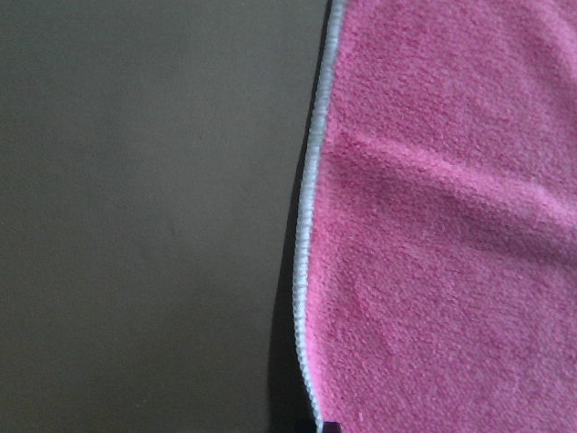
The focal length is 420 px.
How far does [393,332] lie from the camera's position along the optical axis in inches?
6.60

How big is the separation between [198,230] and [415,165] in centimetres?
9.2

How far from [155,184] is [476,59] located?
14.8 centimetres

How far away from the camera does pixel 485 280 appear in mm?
176

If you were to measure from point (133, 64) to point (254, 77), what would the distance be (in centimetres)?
4.8

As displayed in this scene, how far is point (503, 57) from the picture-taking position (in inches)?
7.44

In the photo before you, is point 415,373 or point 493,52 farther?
point 493,52

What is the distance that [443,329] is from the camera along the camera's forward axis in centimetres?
17.1

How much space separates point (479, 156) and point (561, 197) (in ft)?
0.130

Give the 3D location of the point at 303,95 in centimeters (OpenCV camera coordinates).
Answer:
(0.6, -5.0, 17.6)

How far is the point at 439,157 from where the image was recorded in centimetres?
18.0

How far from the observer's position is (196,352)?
159 mm

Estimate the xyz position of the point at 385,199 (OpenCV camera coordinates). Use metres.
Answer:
(0.039, -0.007, 0.173)

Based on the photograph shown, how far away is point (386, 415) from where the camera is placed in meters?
0.164

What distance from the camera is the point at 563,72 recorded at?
192mm

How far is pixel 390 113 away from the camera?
0.179 metres

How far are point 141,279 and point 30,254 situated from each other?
4.1cm

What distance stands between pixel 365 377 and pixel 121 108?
0.141 metres

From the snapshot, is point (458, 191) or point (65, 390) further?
point (458, 191)

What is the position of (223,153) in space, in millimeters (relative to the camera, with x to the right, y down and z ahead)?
(-26, -25, 169)

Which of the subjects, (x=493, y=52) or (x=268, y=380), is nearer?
(x=268, y=380)
